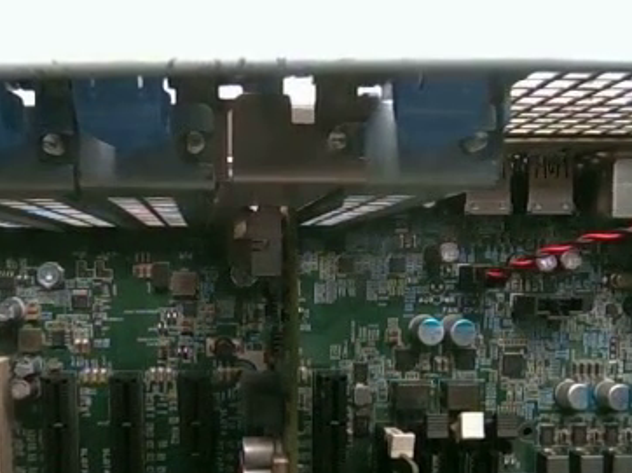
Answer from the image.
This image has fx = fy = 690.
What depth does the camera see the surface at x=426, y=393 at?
About 21.0 centimetres

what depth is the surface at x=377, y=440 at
About 21.0 centimetres

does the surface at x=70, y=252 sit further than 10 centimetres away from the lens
Yes

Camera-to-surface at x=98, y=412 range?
About 19.9 centimetres

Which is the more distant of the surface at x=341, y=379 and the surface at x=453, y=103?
The surface at x=341, y=379

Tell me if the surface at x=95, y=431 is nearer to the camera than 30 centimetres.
Yes

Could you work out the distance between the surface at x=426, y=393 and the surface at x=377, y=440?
About 2.1 centimetres

